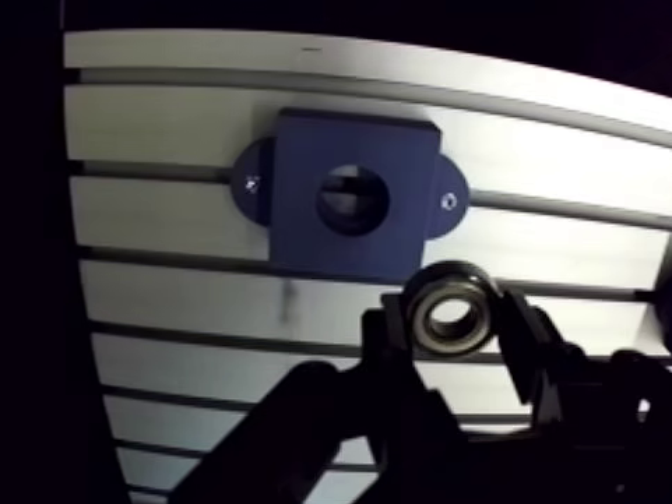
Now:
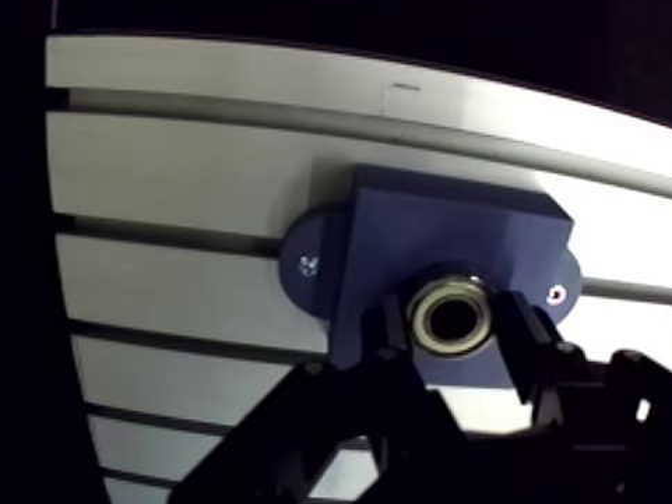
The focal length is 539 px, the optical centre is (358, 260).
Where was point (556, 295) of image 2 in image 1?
[449, 202]
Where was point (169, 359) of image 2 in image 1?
[155, 273]
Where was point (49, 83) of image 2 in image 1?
[66, 65]
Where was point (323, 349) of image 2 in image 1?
[271, 257]
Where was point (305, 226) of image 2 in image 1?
[247, 154]
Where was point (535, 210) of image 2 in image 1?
[418, 133]
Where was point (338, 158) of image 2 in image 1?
[270, 105]
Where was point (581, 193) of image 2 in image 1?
[462, 120]
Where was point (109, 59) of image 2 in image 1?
[108, 45]
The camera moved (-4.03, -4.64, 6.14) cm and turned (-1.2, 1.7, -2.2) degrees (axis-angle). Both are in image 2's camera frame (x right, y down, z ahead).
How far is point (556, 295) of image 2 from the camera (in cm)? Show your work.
In image 1: (449, 202)
Lens distortion: too large to triangulate
Estimated depth ≈ 20.6 cm
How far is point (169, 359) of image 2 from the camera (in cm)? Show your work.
In image 1: (155, 273)
Lens distortion: too large to triangulate
Estimated depth ≈ 22.2 cm
